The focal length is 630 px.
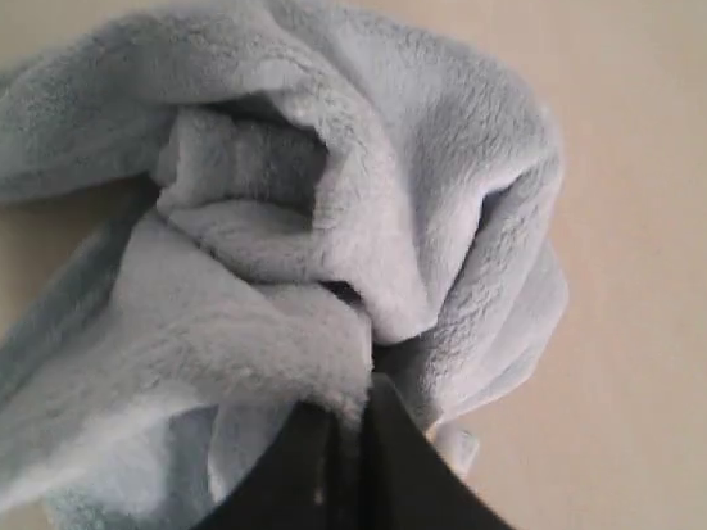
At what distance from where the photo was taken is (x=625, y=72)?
45.3 centimetres

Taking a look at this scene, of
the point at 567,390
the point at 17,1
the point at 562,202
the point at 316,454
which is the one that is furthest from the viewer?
the point at 562,202

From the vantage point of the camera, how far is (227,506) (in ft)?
0.25

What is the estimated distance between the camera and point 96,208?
0.28 metres

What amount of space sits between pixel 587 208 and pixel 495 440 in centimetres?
16.3

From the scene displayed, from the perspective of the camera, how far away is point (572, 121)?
41.8 centimetres

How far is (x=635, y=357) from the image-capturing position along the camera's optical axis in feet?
1.23

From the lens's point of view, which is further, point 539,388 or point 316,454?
point 539,388

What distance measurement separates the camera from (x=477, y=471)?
0.32 metres

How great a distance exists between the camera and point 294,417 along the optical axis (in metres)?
0.10

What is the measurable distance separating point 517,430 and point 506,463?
0.061 feet

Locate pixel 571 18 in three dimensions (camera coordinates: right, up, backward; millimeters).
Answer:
(155, 175, -450)

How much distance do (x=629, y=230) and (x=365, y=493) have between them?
35.9 centimetres

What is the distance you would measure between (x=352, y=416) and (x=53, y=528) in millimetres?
198

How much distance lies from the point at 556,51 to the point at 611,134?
6.8cm

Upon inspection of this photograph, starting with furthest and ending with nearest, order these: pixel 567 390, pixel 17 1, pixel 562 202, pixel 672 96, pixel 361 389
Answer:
pixel 672 96, pixel 562 202, pixel 567 390, pixel 17 1, pixel 361 389

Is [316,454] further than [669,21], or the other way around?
[669,21]

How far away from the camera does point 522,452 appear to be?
330mm

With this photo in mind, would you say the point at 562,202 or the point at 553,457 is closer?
the point at 553,457

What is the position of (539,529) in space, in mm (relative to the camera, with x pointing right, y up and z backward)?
(93, -132, -320)

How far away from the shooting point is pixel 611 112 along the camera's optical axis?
43.5 centimetres

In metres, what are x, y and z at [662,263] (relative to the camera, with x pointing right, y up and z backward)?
(0.197, 0.001, -0.408)

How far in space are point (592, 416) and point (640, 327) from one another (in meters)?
0.07
